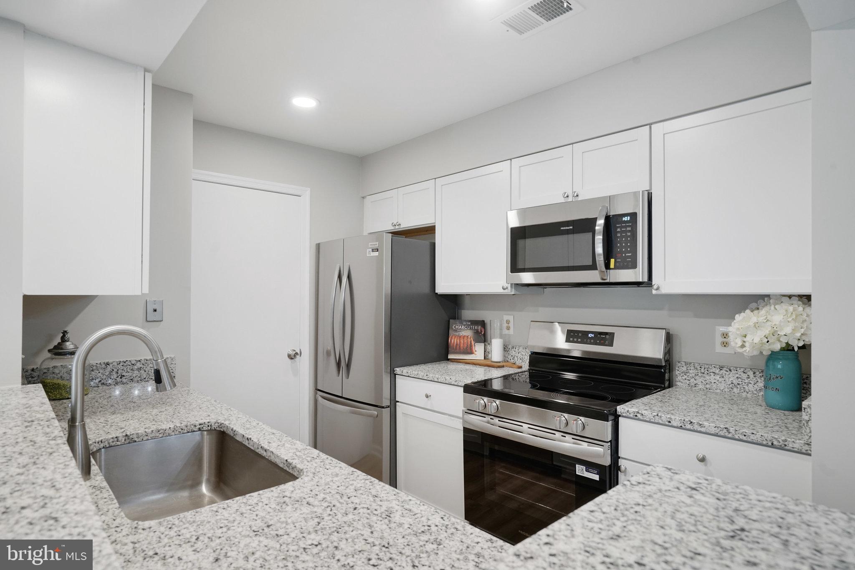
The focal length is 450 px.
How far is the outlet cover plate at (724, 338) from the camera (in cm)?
206.1
